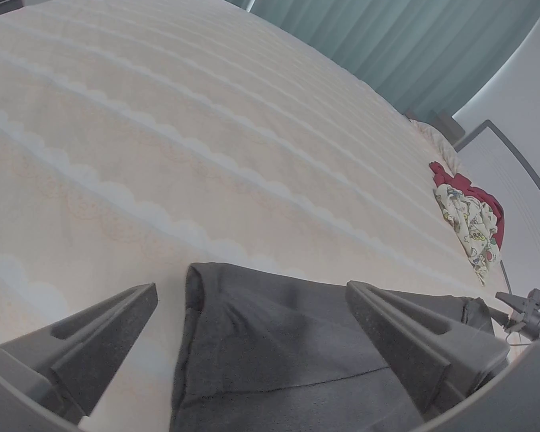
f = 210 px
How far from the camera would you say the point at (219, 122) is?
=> I'd say 0.203 m.
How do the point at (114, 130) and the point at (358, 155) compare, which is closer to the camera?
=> The point at (114, 130) is closest.
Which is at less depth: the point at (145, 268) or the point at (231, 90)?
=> The point at (145, 268), by the look of it.
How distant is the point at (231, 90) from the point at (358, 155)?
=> About 0.240 m.
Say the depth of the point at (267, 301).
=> It's about 0.136 m away.
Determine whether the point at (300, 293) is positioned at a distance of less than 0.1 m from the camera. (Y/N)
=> N
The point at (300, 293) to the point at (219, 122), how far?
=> I get 0.183 m.
